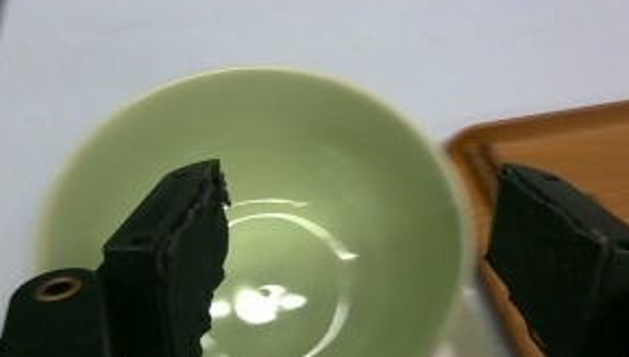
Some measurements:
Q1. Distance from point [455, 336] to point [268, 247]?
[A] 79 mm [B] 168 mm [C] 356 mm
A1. A

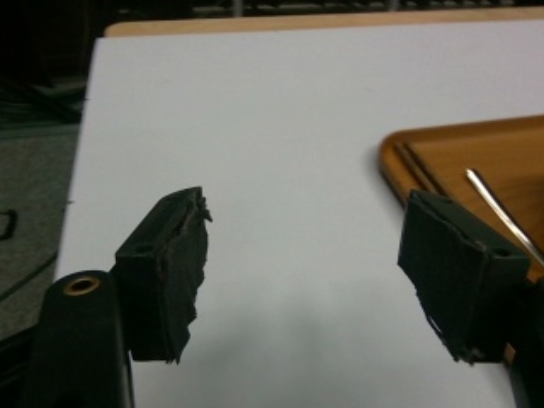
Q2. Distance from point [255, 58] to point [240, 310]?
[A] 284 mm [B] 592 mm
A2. A

